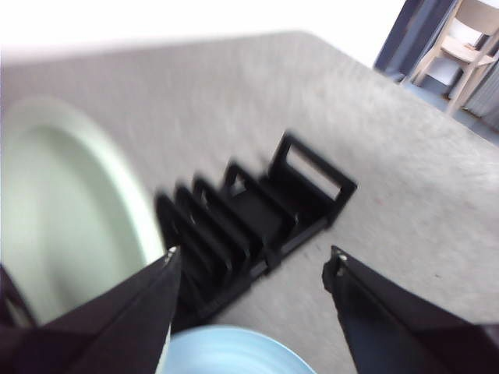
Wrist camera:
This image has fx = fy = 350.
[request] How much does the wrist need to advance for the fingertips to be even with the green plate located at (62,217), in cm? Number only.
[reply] 13.7
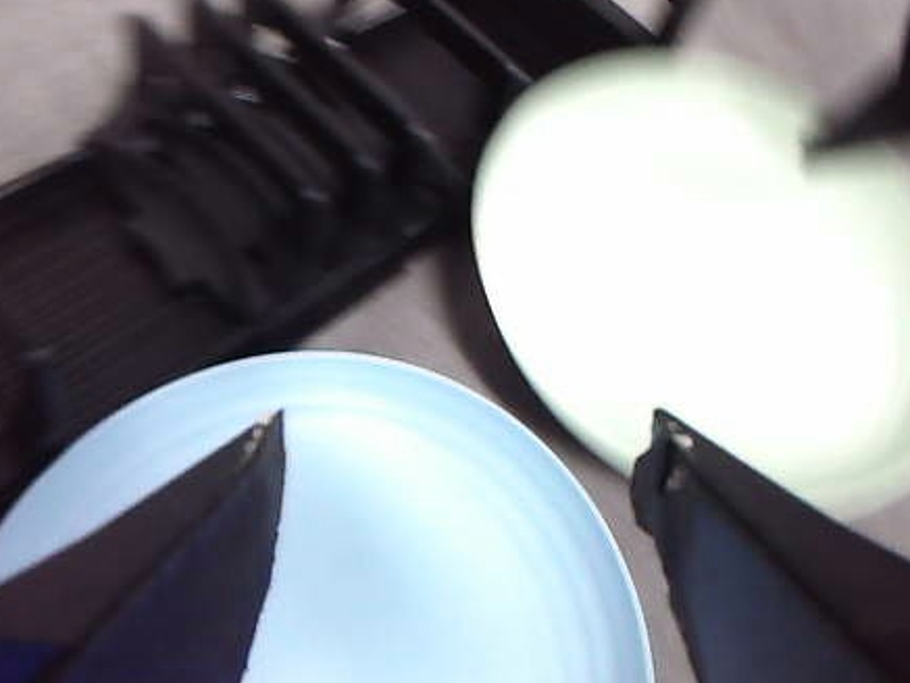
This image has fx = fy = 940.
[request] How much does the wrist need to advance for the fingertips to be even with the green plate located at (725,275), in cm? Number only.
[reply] 27.2
